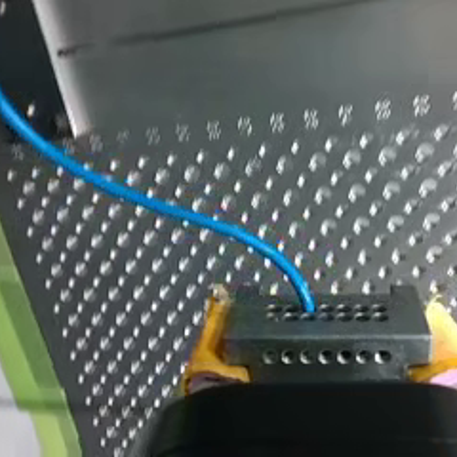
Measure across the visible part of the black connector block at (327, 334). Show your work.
Actual span ≈ 4.0 cm
Opposite edges: (223, 336), (429, 333)
Span in pixels = sqrt((429 - 223)^2 + (336 - 333)^2) = 206 px
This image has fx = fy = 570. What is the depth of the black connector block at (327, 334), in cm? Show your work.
Depth = focal length * actual span / span in pixels = 570 * 4.0 / 206 = 11.1 cm
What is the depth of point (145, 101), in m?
0.34
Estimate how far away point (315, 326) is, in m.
0.11
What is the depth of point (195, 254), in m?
0.37
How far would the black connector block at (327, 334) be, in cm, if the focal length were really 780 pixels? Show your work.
Depth = focal length * actual span / span in pixels = 780 * 4.0 / 206 = 15.1 cm
